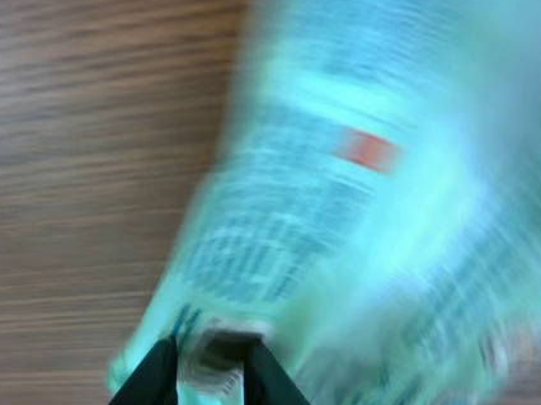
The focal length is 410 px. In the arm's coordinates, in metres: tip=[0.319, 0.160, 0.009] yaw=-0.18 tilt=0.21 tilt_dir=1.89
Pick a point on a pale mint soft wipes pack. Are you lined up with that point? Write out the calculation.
Pale mint soft wipes pack: at (405, 211)
Going straight down, the gripper lands at: (216, 322)
Offset right in the image: about 0.046 m
Offset up in the image: about 0.032 m
Image right, in the arm's axes = (cos(yaw), sin(yaw)) = (cos(-0.18), sin(-0.18)) = (0.984, -0.179)
Image up, in the arm's axes = (-sin(yaw), cos(yaw)) = (0.179, 0.984)
Move = offset right * image right + offset up * image up = 0.046 * (0.984, -0.179) + 0.032 * (0.179, 0.984) = (0.051, 0.023) m
Goal = tip + move = (0.319, 0.160) + (0.051, 0.023) = (0.370, 0.183) m
Length of the move = sqrt(0.051^2 + 0.023^2) = 0.056 m
Lined up (within 0.02 m)? 0.056 >= 0.02, so no
